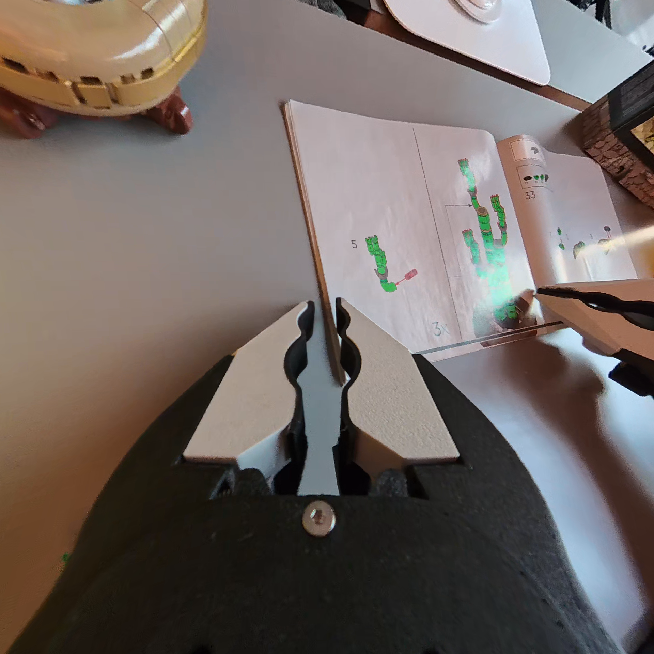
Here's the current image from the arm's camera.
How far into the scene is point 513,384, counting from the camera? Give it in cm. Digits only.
20.9
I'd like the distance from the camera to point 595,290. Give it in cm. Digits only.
20.2
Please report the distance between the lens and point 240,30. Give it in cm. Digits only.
16.8
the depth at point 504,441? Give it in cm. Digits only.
6.7
